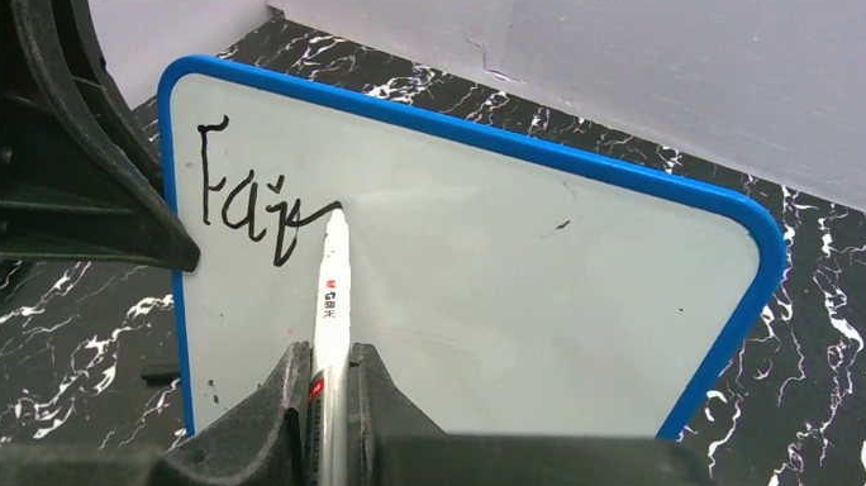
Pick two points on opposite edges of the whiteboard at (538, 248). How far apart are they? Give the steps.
Physical span ≈ 20.4 cm
Opposite edges: (199, 244), (782, 251)
Apparent span = sqrt((782 - 199)^2 + (251 - 244)^2) = 583 px
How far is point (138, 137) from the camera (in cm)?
22.6
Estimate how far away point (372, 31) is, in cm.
77.7
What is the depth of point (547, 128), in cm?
65.3
